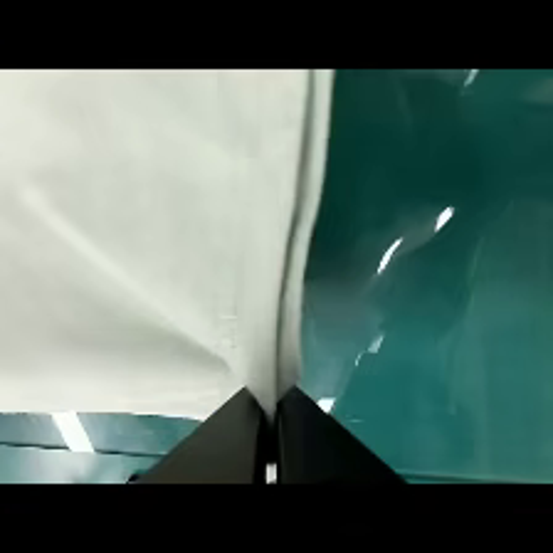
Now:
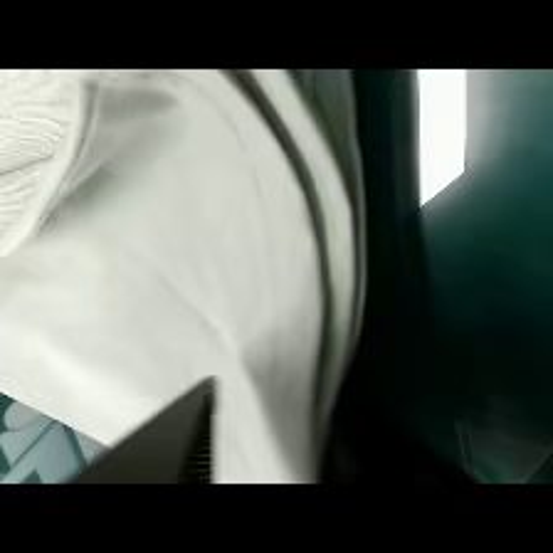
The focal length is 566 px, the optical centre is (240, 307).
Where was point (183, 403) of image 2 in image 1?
on the gripper
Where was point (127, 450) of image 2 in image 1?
on the gripper
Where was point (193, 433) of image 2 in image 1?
on the gripper
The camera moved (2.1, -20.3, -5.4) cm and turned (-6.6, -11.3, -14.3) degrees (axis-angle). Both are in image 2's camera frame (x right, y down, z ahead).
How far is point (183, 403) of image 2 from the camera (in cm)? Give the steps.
Match in image 1: it moves with the camera, so can't triangulate
Estimated depth ≈ 14.3 cm
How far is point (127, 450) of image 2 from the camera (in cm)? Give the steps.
Match in image 1: it moves with the camera, so can't triangulate
Estimated depth ≈ 11.6 cm
